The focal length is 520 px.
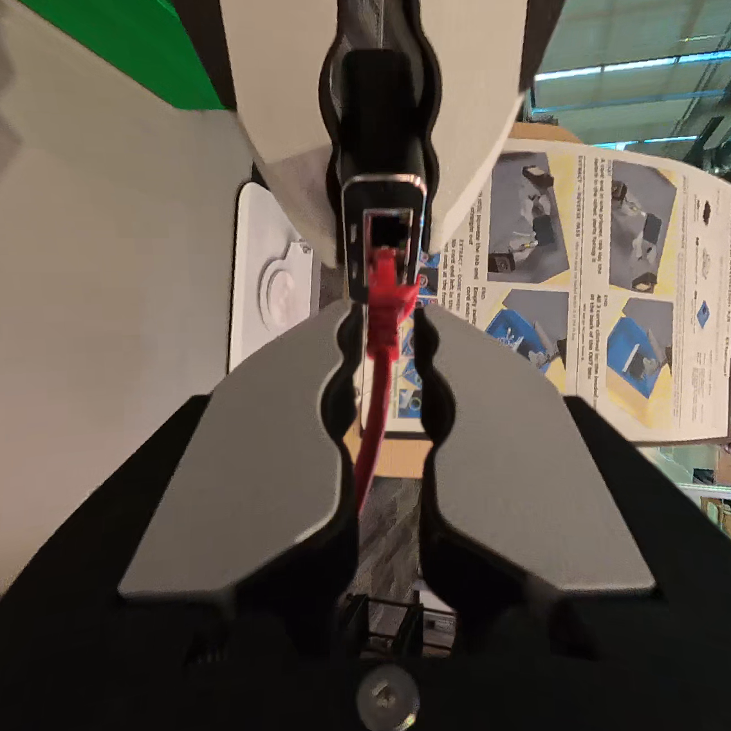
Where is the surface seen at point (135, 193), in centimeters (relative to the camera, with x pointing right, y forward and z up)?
(-17.5, 40.2, 13.4)

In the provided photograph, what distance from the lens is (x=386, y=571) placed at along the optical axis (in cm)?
355.1

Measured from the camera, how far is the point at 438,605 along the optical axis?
4392 millimetres

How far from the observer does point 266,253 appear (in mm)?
572

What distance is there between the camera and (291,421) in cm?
9.1

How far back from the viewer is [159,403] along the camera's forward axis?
0.440 metres

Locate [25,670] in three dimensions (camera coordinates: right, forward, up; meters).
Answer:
(-0.037, 0.061, -0.033)

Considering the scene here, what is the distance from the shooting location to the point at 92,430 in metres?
0.382

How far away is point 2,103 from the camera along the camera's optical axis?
1.002 feet

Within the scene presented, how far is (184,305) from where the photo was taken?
462 mm

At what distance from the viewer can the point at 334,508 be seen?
0.248ft

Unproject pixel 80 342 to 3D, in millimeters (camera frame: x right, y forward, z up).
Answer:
(-193, 368, 18)
